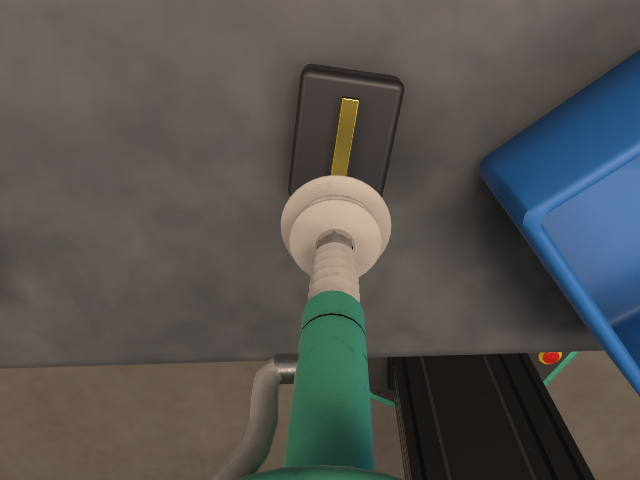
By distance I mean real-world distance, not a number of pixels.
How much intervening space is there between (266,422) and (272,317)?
0.273 m

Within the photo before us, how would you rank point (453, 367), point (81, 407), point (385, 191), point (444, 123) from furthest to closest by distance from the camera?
point (81, 407) → point (453, 367) → point (385, 191) → point (444, 123)

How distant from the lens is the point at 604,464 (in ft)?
4.937

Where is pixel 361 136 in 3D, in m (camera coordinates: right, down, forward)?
(0.024, -0.061, 0.275)

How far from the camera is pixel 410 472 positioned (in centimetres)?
74.0

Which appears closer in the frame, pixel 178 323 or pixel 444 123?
pixel 444 123

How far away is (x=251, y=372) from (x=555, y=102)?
1.245 metres

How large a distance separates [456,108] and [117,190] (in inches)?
9.22

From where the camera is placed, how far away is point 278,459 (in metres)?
1.552

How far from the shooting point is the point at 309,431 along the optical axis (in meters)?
0.090

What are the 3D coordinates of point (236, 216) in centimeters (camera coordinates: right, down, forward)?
(-5.9, -1.7, 33.2)

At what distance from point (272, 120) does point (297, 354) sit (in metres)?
0.213

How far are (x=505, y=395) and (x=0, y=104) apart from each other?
0.868 m

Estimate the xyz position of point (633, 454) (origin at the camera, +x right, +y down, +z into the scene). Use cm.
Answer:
(99.0, 67.8, 148.0)

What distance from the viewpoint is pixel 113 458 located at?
158.0cm

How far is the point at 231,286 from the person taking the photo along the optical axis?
35.9 cm

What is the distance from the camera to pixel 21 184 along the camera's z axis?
32.7cm

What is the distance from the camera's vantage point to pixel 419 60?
281 mm

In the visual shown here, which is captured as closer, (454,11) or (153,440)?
(454,11)

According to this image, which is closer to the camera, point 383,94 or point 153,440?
point 383,94

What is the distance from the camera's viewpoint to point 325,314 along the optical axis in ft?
0.402

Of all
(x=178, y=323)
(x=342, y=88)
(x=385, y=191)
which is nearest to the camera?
(x=342, y=88)

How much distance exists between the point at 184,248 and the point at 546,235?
24.1 cm
